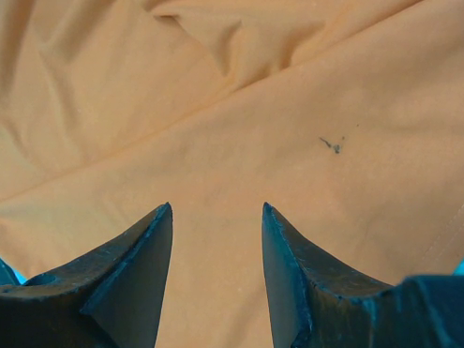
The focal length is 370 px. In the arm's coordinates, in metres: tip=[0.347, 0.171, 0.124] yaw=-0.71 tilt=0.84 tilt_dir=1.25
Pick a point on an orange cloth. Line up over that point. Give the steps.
Orange cloth: pixel (103, 83)
Where the gripper would land: (286, 178)
Error right in the picture ≈ -0.154 m
Error up in the picture ≈ 0.070 m
Picture right, in the arm's axes = (cos(yaw), sin(yaw)) = (cos(-0.71), sin(-0.71)) = (0.758, -0.652)
Picture up, in the arm's axes = (-sin(yaw), cos(yaw)) = (0.652, 0.758)
Move = error right × picture right + error up × picture up = -0.154 × (0.758, -0.652) + 0.070 × (0.652, 0.758) = (-0.071, 0.153) m
Goal = tip + move = (0.347, 0.171) + (-0.071, 0.153) = (0.276, 0.324) m
Length of the move = √((-0.071)² + 0.153²) = 0.169 m
Lined up to begin with (within 0.02 m)? 0.169 ≥ 0.02, so no
